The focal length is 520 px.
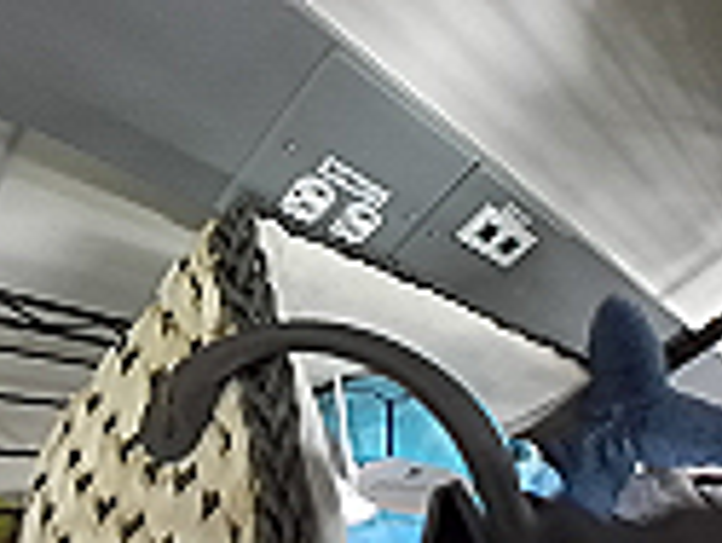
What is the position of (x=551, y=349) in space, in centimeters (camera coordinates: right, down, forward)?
(13.1, 5.4, 35.0)

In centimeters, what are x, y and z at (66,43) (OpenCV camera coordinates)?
(-12.9, -10.0, 23.4)

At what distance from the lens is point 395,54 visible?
1.059 feet

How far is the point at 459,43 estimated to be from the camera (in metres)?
0.329

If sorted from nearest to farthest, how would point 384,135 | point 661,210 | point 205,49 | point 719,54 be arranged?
point 205,49 → point 384,135 → point 719,54 → point 661,210

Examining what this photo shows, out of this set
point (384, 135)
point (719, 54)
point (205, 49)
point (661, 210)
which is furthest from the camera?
point (661, 210)

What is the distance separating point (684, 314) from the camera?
2.161ft

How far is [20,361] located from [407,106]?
352mm

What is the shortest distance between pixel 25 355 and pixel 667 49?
1.750 feet

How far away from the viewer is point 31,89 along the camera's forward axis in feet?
0.801

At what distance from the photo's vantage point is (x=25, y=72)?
9.38 inches

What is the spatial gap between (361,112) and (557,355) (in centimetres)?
20.9

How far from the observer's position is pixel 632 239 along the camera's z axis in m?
0.520

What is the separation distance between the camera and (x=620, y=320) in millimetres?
360

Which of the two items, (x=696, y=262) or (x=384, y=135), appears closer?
(x=384, y=135)

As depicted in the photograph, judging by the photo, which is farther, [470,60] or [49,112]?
[470,60]

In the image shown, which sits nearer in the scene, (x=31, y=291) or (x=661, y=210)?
(x=31, y=291)

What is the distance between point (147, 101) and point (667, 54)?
359 millimetres

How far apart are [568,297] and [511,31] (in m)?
0.254

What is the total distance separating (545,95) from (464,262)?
13.6 cm

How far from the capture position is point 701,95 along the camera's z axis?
0.412 m

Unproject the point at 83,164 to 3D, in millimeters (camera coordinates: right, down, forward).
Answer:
(-166, -64, 317)

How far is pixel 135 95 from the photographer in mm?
257
